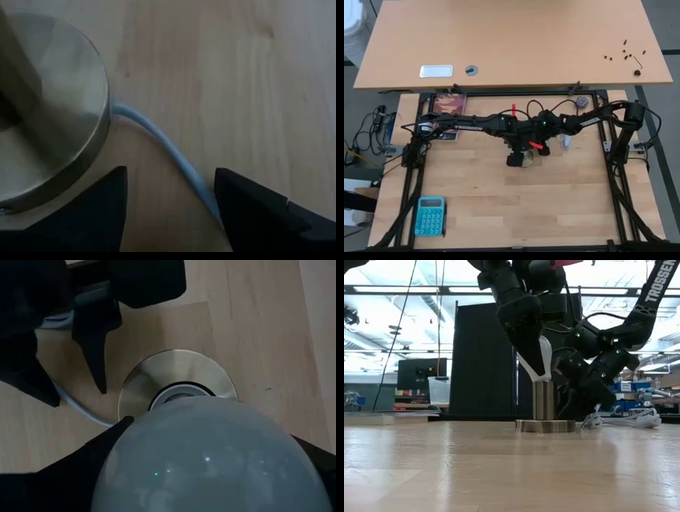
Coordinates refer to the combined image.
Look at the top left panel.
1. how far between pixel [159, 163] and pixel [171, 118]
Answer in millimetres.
24 mm
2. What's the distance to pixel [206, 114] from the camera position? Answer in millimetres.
130 mm
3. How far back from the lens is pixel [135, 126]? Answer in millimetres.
124 mm
